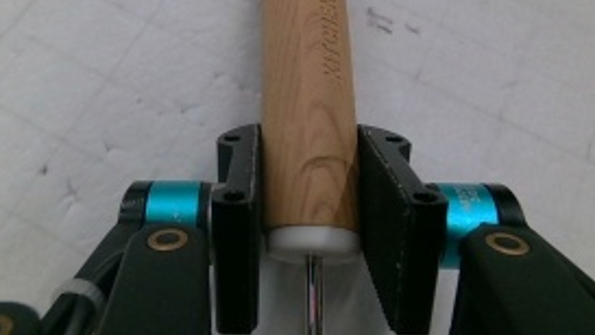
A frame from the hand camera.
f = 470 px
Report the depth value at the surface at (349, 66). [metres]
0.097 metres

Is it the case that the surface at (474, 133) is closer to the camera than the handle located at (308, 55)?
no

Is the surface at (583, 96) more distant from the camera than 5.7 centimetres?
yes

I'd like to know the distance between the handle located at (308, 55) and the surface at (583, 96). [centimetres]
8.6 centimetres

